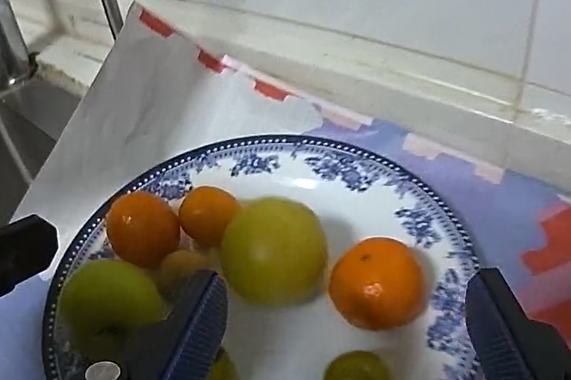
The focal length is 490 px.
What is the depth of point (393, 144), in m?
0.294
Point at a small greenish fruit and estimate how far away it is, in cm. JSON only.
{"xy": [107, 300], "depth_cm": 18.3}
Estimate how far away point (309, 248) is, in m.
0.219
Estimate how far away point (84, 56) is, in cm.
44.2
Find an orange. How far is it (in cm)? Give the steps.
Position in the image: (377, 278)
Endpoints: (329, 283), (423, 283)
Span in pixels = 423 − 329 = 94 px
Physical span ≈ 4.1 cm
Distance = focal length × physical span ÷ span in pixels = 490 × 4.1 ÷ 94 = 21.4 cm
